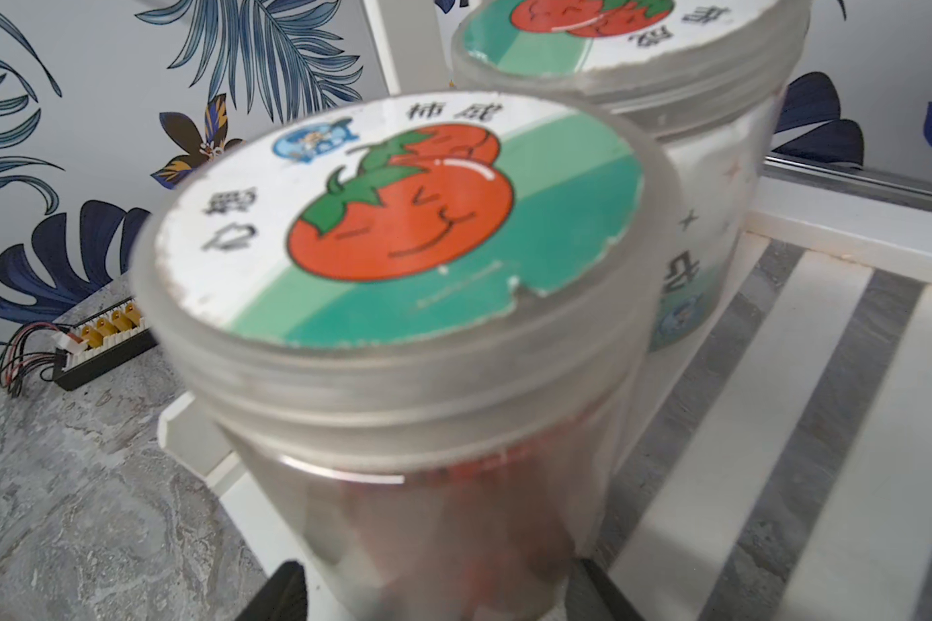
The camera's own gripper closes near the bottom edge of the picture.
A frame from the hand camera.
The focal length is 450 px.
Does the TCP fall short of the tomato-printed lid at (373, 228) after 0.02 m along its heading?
no
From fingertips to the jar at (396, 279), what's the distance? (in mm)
66 mm
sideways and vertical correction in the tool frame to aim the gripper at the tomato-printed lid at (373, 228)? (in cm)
left by 1 cm, then up by 7 cm
